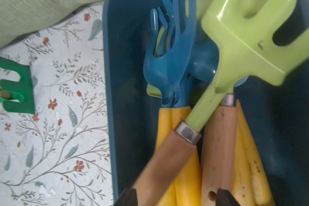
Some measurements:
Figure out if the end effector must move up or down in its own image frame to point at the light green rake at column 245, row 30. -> Up
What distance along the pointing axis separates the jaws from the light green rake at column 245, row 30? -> 0.049 meters
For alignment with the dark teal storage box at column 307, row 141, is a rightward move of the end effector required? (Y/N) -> Y
